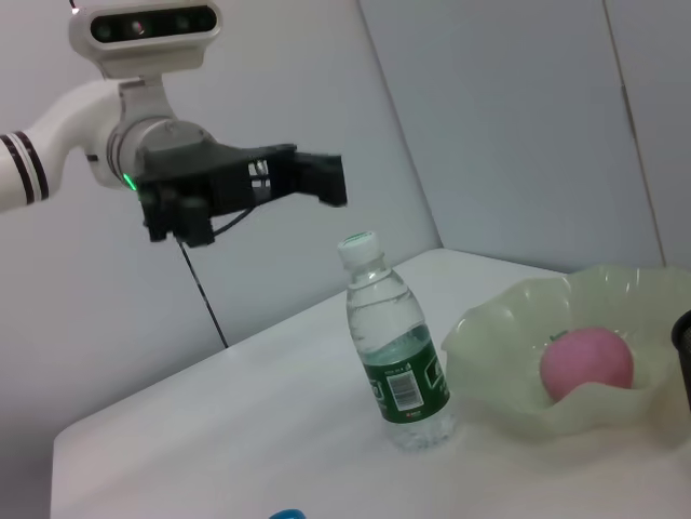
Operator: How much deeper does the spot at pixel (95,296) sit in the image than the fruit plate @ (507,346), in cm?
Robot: 26.6 centimetres
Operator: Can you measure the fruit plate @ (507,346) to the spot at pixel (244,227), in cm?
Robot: 45.4 centimetres
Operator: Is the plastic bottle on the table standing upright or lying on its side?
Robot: The bottle is standing upright.
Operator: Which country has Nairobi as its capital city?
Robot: Kenya
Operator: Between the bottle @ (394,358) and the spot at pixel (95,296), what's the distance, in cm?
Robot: 51.0 centimetres
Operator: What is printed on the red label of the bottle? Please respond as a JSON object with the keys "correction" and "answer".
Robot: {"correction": "The label on the bottle is green, not red.", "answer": "A barcode and some white markings are printed on it."}
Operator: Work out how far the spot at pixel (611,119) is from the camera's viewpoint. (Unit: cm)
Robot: 61.6 centimetres
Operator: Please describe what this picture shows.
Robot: The picture shows a robotic arm with a dark gripper above a white table that holds a plastic bottle and a pale bowl with a wavy rim containing a round pink object.
